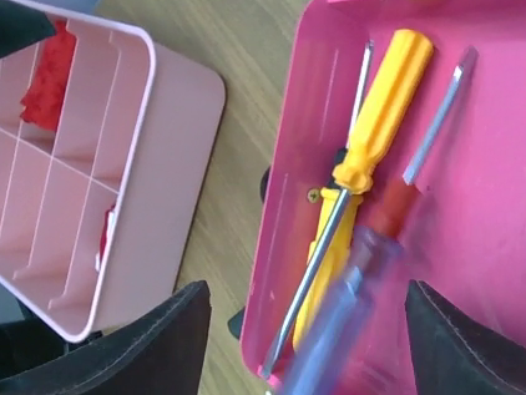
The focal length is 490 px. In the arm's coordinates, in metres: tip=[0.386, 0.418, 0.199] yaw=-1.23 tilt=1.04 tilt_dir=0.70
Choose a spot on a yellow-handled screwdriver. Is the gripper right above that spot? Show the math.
Yellow-handled screwdriver: at (408, 54)
Spot straight below the gripper: (388, 283)
Gap right in the image ≈ 0.015 m
Gap up in the image ≈ 0.090 m
Image right, in the arm's axes = (cos(yaw), sin(yaw)) = (cos(-1.23), sin(-1.23)) = (0.334, -0.942)
Image up, in the arm's axes = (-sin(yaw), cos(yaw)) = (0.942, 0.334)
Move = gap right × image right + gap up × image up = 0.015 × (0.334, -0.942) + 0.090 × (0.942, 0.334) = (0.090, 0.016) m
New position = tip + move = (0.386, 0.418) + (0.090, 0.016) = (0.476, 0.434) m
Distance to move = √(0.090² + 0.016²) = 0.091 m
Lined up (within 0.02 m)? 0.091 ≥ 0.02, so no
